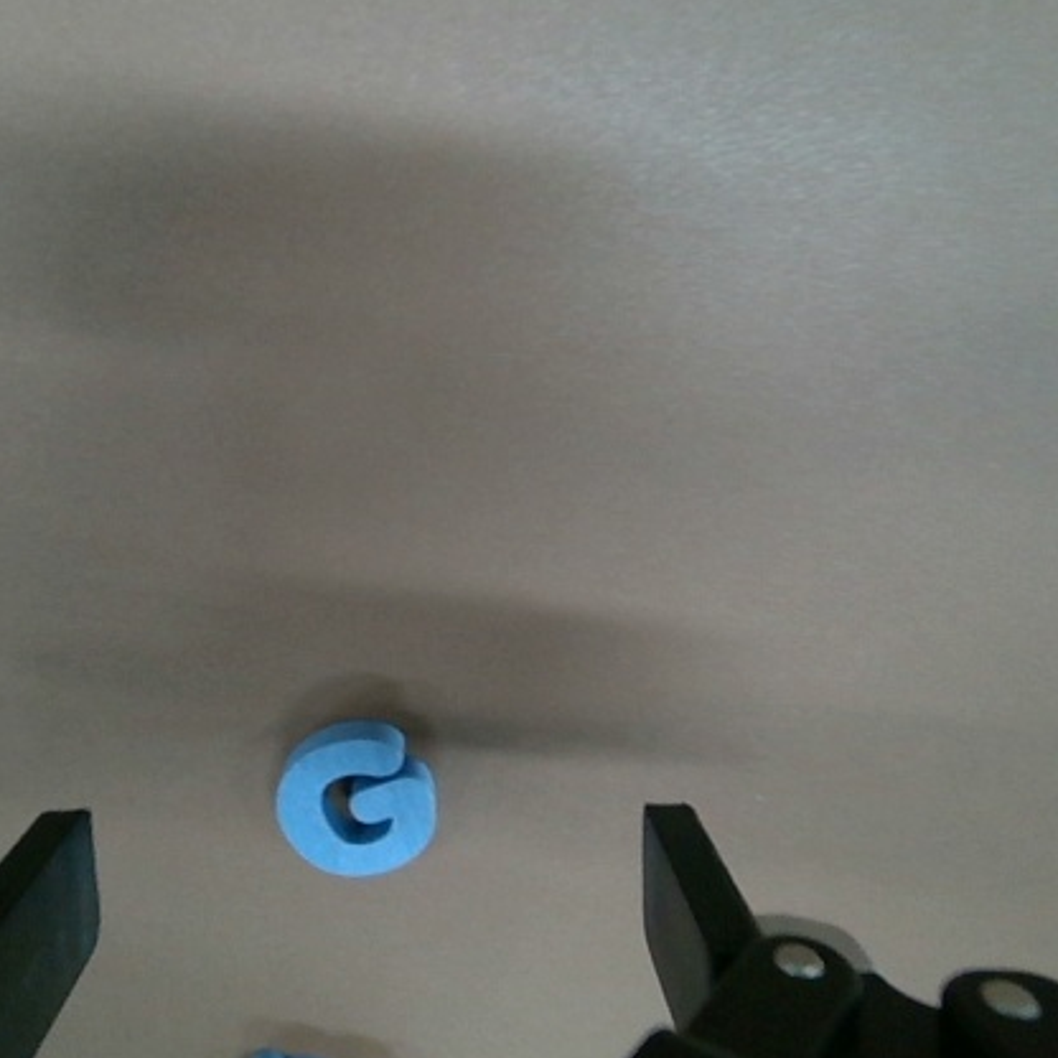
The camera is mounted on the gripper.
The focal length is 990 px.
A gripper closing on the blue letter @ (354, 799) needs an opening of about 3.2 centimeters.
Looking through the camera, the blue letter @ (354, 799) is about 19.6 centimeters away.
